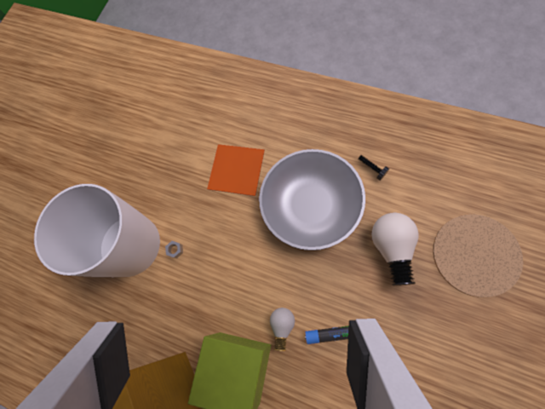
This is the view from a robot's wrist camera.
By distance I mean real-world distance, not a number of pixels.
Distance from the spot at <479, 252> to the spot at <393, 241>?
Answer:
approx. 11.3 centimeters
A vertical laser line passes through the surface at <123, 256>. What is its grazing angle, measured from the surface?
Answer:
approx. 3 deg
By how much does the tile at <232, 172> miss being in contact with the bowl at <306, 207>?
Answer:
approx. 2.5 centimeters
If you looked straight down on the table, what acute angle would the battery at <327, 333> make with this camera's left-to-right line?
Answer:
approx. 7 deg
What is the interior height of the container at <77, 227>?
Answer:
approx. 10.3 centimeters
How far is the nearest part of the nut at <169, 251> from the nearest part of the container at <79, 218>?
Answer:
approx. 1.2 centimeters
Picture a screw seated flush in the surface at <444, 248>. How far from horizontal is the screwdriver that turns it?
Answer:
approx. 90 deg
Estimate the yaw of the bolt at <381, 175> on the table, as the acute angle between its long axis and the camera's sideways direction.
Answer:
approx. 42 deg
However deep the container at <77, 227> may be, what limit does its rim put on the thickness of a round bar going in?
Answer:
approx. 9.3 centimeters
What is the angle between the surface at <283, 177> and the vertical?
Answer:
approx. 47 deg
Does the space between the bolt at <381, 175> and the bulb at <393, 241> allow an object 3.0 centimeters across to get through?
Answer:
yep
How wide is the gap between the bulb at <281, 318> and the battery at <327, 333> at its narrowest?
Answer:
approx. 1.4 centimeters
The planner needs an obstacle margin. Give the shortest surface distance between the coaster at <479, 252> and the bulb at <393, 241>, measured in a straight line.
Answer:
approx. 2.9 centimeters
